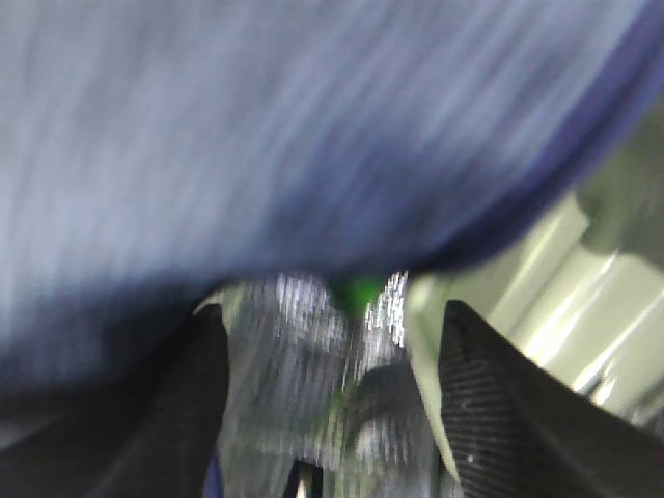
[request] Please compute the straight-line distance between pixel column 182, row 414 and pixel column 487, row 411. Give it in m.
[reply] 0.046 m
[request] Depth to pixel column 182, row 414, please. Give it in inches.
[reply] 3.1 in
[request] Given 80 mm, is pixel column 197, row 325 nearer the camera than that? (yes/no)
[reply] no
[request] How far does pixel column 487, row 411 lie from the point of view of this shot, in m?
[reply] 0.075 m
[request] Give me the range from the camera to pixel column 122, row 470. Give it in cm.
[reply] 6.1 cm
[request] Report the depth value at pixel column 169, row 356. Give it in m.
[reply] 0.091 m
